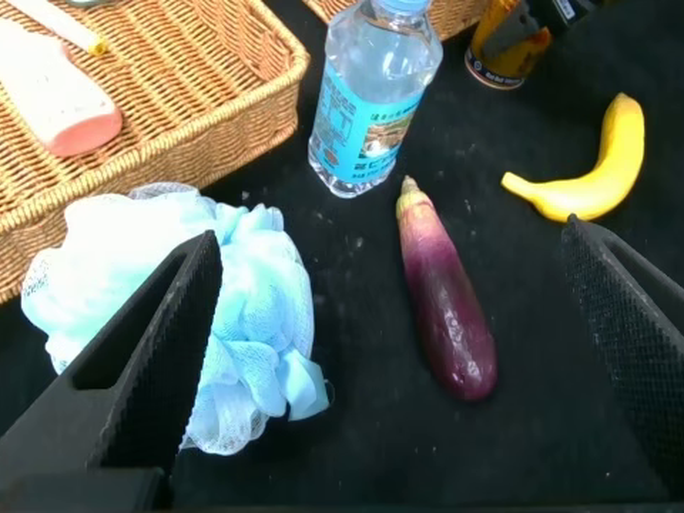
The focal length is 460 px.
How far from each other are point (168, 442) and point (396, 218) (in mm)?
271

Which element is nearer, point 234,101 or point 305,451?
point 305,451

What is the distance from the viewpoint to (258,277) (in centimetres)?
21.2

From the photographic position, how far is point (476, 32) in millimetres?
425

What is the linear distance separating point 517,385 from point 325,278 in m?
0.15

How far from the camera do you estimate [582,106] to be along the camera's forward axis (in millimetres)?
449

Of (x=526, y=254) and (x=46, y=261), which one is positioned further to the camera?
(x=526, y=254)

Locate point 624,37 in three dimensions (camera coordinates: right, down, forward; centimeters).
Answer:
(32.4, -25.1, 51.4)

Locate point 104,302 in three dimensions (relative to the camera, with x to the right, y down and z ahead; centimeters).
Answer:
(-9.6, 1.9, 18.8)

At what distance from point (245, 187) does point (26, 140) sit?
0.493 ft

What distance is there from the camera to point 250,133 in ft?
1.08

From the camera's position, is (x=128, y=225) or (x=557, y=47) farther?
(x=557, y=47)

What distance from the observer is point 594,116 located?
0.45 meters

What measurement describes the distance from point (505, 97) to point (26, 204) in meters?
0.40

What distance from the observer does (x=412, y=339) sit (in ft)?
1.03

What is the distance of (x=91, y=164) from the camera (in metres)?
0.32

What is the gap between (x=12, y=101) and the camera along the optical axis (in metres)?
0.31

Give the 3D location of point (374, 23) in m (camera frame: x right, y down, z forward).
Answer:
(0.018, -0.127, 0.250)

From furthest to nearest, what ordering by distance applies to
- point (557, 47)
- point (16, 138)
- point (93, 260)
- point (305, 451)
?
point (557, 47), point (16, 138), point (305, 451), point (93, 260)

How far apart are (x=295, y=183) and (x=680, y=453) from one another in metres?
0.30

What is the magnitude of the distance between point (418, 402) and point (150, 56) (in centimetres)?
33.3

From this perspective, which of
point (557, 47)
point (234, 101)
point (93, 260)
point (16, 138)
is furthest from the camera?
point (557, 47)

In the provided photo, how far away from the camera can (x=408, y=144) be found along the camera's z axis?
15.26 inches
